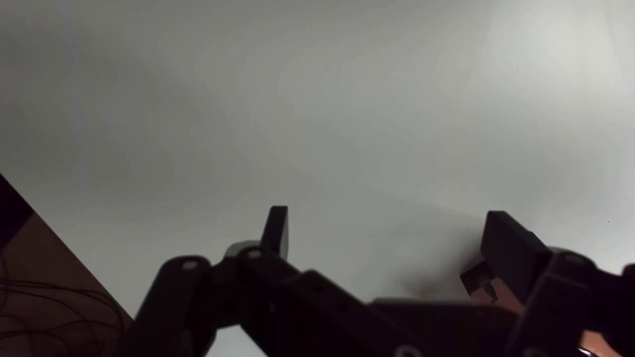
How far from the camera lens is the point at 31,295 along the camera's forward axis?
1559 millimetres

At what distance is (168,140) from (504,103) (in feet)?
1.309

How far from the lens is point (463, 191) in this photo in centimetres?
47.0

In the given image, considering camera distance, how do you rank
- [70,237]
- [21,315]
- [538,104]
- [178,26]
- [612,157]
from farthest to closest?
[21,315], [70,237], [612,157], [538,104], [178,26]

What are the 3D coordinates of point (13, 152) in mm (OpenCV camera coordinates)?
(-378, -35, 449)

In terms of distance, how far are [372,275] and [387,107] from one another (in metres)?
0.248

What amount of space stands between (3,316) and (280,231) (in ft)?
6.891

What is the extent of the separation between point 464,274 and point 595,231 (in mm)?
182

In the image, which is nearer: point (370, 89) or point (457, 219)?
point (370, 89)

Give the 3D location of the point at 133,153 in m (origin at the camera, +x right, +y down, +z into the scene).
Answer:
(-0.230, -0.034, 0.449)

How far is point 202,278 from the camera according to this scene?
102 millimetres

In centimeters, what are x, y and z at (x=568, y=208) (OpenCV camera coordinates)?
(32.8, 3.7, 48.1)

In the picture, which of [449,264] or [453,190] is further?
[449,264]

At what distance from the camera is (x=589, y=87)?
0.412m

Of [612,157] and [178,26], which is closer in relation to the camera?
[178,26]

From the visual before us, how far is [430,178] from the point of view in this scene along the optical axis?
462 millimetres

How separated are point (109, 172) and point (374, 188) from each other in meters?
0.337

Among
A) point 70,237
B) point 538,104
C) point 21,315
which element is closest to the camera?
point 538,104

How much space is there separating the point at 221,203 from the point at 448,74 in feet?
1.049

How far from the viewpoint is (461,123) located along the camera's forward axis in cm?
43.1

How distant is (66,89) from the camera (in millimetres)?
415

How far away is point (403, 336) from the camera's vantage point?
73mm

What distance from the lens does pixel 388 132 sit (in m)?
0.436
